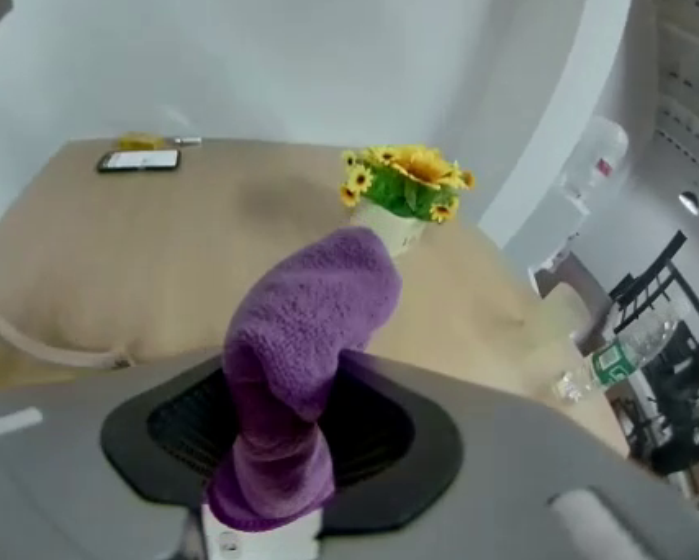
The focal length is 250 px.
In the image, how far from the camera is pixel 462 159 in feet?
3.01

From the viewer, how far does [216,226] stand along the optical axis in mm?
328

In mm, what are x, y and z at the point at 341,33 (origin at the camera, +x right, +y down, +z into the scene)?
(18, -603, 438)

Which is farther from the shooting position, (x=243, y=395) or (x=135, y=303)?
(x=135, y=303)

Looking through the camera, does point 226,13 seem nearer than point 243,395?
No

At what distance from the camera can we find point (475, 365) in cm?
34.2

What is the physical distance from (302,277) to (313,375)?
3.6 centimetres

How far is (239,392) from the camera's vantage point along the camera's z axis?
85 millimetres

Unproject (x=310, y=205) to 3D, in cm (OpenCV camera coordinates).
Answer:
(-7.1, -13.9, 44.4)

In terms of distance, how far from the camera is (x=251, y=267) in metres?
0.31

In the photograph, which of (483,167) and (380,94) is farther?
(483,167)

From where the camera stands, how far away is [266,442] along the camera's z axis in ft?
0.32

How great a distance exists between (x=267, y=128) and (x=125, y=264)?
525 millimetres

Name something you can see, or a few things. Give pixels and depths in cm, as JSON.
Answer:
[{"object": "cloth", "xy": [300, 343], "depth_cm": 8.5}]

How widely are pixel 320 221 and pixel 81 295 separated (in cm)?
37.1

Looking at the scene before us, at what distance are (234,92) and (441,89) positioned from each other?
0.68 metres

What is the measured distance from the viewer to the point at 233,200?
0.38 meters

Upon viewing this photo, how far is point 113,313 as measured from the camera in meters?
0.20
